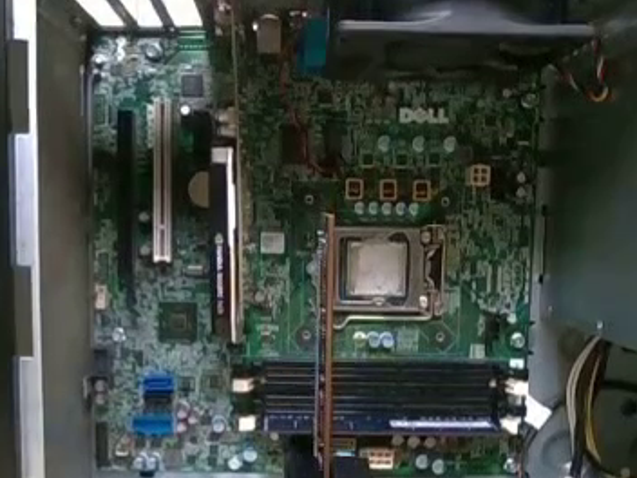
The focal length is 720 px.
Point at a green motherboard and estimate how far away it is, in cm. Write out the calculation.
Location: (422, 169)
Opposite edges: (95, 253), (531, 253)
Size in pixels = 531 − 95 = 436 px
Physical size ≈ 24.1 cm
Depth = focal length × physical size / size in pixels = 720 × 24.1 / 436 = 39.8 cm
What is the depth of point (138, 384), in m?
0.40
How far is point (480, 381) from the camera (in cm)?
39.7
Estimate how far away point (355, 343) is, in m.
0.40
